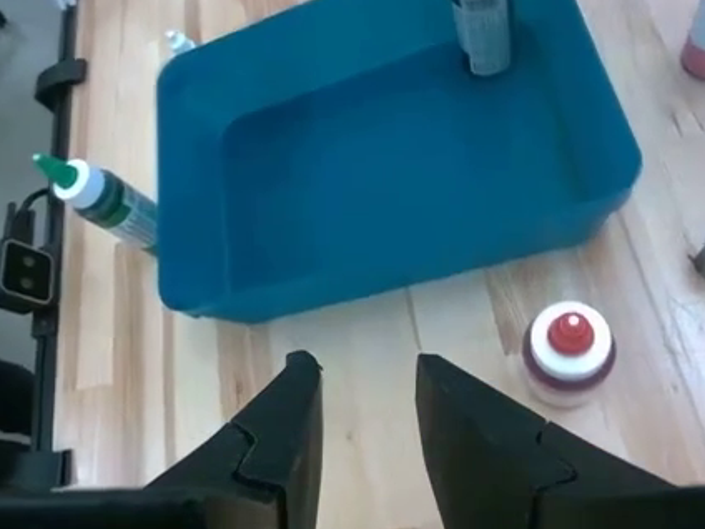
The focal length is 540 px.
1. How far is the dark red bottle @ <567, 348> from where the fingertips are, in millimetres?
113 mm
